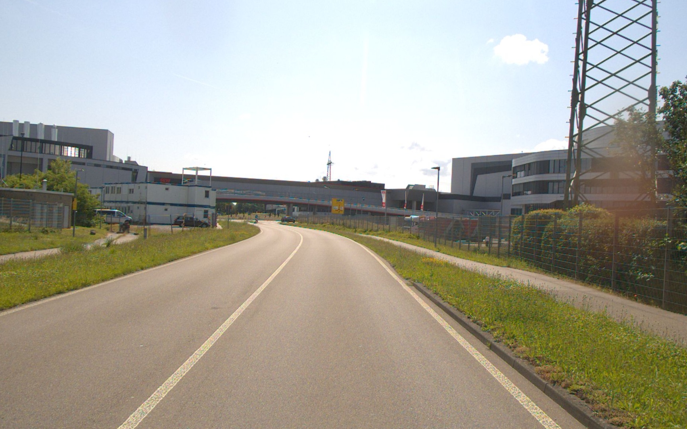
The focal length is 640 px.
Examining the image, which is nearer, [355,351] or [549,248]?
[355,351]

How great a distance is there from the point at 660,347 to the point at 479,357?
1.99m

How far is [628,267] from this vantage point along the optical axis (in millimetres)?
15989

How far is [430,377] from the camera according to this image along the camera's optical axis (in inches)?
248

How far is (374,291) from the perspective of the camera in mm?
13795

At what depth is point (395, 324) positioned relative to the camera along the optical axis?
9362mm

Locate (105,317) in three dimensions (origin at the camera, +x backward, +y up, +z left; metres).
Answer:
(-9.53, -1.46, 3.54)

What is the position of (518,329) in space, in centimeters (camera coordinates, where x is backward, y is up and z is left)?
(-784, -135, -214)

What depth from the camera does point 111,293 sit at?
486 inches

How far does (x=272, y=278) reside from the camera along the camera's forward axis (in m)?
16.2

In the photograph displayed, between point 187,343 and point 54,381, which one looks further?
point 187,343

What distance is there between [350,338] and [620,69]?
81.8ft

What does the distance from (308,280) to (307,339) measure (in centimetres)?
763

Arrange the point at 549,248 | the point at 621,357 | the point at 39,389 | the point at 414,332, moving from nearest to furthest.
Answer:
the point at 39,389 < the point at 621,357 < the point at 414,332 < the point at 549,248

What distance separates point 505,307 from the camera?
9387 millimetres

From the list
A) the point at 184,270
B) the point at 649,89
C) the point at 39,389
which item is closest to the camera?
the point at 39,389

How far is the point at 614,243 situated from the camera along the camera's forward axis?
15822mm

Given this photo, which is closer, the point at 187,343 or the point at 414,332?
the point at 187,343

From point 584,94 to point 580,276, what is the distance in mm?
15608

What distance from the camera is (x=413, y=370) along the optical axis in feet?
21.7

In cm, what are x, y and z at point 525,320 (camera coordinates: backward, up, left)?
(-884, -140, -252)

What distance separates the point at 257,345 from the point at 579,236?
12.9 meters

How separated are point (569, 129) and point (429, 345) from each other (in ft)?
78.8
